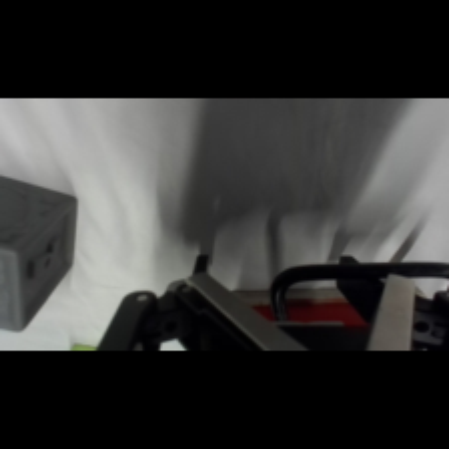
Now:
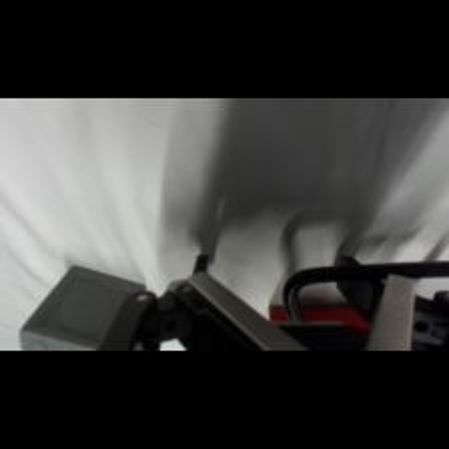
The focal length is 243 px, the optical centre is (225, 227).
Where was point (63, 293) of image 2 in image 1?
out of view
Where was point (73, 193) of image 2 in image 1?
out of view
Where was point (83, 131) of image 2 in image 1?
out of view
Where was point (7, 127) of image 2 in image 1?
out of view
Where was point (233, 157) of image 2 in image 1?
out of view
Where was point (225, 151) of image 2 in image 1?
out of view
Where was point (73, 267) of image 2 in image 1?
out of view
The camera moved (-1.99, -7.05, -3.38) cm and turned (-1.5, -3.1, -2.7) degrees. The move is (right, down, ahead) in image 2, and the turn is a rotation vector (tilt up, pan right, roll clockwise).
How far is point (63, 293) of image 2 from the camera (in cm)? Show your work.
Same point in image 1: out of view, so can't triangulate
Depth: about 15.9 cm
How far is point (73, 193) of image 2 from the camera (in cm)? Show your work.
Same point in image 1: out of view, so can't triangulate
Depth: about 14.4 cm
